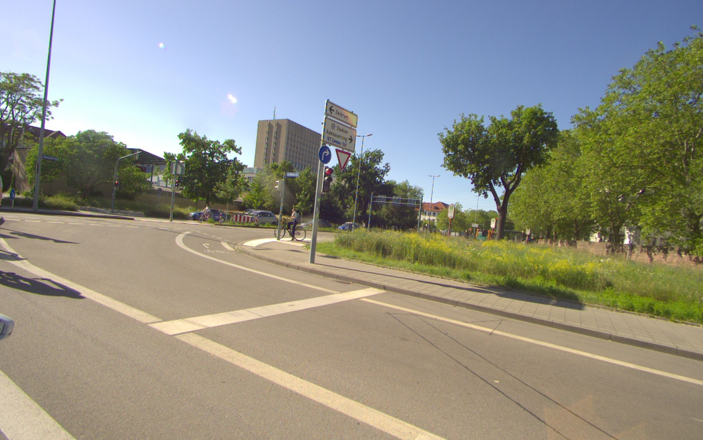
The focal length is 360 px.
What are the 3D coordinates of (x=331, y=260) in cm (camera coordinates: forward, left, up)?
(1334, 79, -111)

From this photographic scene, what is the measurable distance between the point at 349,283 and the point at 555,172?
36226mm

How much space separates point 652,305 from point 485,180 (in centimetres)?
1670

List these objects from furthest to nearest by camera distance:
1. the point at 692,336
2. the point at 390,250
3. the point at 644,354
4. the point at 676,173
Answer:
the point at 676,173 → the point at 390,250 → the point at 692,336 → the point at 644,354

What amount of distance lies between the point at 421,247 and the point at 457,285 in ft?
11.5

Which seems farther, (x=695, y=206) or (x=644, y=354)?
(x=695, y=206)

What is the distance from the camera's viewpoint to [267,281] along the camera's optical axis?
872cm

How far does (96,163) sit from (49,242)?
33026 millimetres

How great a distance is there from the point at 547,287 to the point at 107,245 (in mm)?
13484

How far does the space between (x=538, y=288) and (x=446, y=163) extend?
16989 millimetres

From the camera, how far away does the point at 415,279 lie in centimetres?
1105

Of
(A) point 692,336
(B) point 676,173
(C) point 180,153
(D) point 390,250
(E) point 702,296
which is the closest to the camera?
(A) point 692,336

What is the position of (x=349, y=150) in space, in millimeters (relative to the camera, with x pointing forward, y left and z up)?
(12786, 137, 2680)

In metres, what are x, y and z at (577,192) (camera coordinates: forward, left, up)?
(38.52, -23.91, 3.83)

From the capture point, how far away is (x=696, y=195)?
23.5 metres

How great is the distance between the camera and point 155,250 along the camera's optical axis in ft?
38.1

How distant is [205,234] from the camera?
1807 centimetres

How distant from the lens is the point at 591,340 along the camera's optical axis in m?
6.95

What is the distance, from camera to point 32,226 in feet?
44.0

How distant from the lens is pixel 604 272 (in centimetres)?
1150

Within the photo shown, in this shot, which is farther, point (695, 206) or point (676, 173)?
point (676, 173)

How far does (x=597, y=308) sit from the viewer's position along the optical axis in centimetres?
949

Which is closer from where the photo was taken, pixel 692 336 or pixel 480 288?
pixel 692 336
